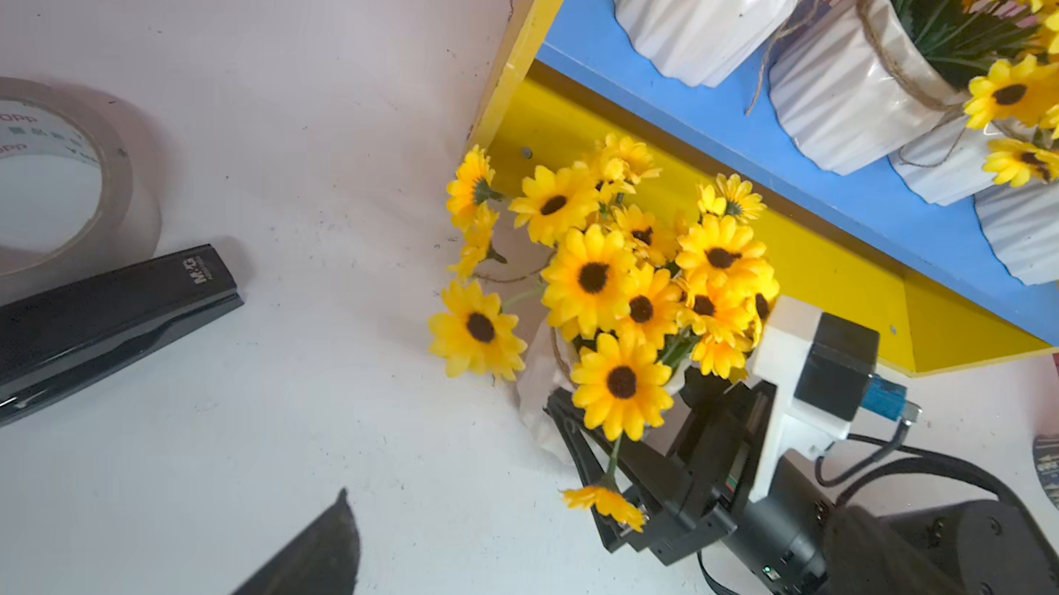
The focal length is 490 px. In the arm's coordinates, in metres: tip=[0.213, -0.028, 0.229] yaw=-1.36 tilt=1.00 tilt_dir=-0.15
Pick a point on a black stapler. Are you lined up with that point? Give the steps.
Black stapler: pixel (17, 358)
Spot straight below the gripper: (400, 512)
Offset right in the picture ≈ -0.159 m
Offset up in the picture ≈ 0.054 m
Picture right, in the arm's axes = (cos(yaw), sin(yaw)) = (cos(-1.36), sin(-1.36)) = (0.209, -0.978)
Picture up, in the arm's axes = (-sin(yaw), cos(yaw)) = (0.978, 0.209)
Move = offset right · picture right + offset up · picture up = -0.159 · (0.209, -0.978) + 0.054 · (0.978, 0.209) = (0.020, 0.167) m
New position = tip + move = (0.213, -0.028) + (0.020, 0.167) = (0.233, 0.139) m
Length of the move = √(0.020² + 0.167²) = 0.168 m
Lined up (within 0.02 m)? 0.168 ≥ 0.02, so no
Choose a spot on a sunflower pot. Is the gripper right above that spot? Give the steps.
Sunflower pot: pixel (695, 13)
Spot straight below the gripper: (400, 512)
Offset right in the picture ≈ 0.078 m
Offset up in the picture ≈ 0.209 m
Picture right, in the arm's axes = (cos(yaw), sin(yaw)) = (cos(-1.36), sin(-1.36)) = (0.209, -0.978)
Picture up, in the arm's axes = (-sin(yaw), cos(yaw)) = (0.978, 0.209)
Move = offset right · picture right + offset up · picture up = 0.078 · (0.209, -0.978) + 0.209 · (0.978, 0.209) = (0.221, -0.033) m
New position = tip + move = (0.213, -0.028) + (0.221, -0.033) = (0.434, -0.061) m
Length of the move = √(0.221² + (-0.033)²) = 0.223 m
Lined up (within 0.02 m)? 0.223 ≥ 0.02, so no
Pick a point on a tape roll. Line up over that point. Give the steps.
Tape roll: pixel (27, 110)
Spot straight below the gripper: (400, 512)
Offset right in the picture ≈ -0.196 m
Offset up in the picture ≈ 0.160 m
Picture right, in the arm's axes = (cos(yaw), sin(yaw)) = (cos(-1.36), sin(-1.36)) = (0.209, -0.978)
Picture up, in the arm's axes = (-sin(yaw), cos(yaw)) = (0.978, 0.209)
Move = offset right · picture right + offset up · picture up = -0.196 · (0.209, -0.978) + 0.160 · (0.978, 0.209) = (0.116, 0.225) m
New position = tip + move = (0.213, -0.028) + (0.116, 0.225) = (0.329, 0.197) m
Length of the move = √(0.116² + 0.225²) = 0.253 m
Already lined up (within 0.02 m)? 0.253 ≥ 0.02, so no
